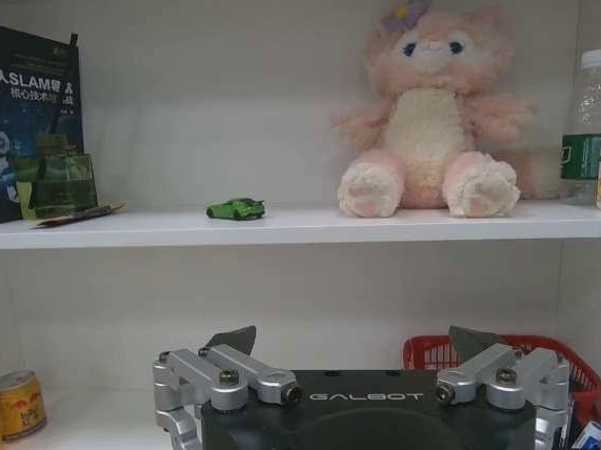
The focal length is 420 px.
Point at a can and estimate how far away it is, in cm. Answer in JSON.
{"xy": [17, 405], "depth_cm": 63.0}
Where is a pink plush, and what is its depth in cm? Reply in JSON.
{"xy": [431, 111], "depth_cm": 50.8}
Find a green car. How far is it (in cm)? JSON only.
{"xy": [237, 208], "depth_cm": 48.7}
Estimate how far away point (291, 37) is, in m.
0.620
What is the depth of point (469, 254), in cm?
66.7
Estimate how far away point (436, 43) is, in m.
0.500
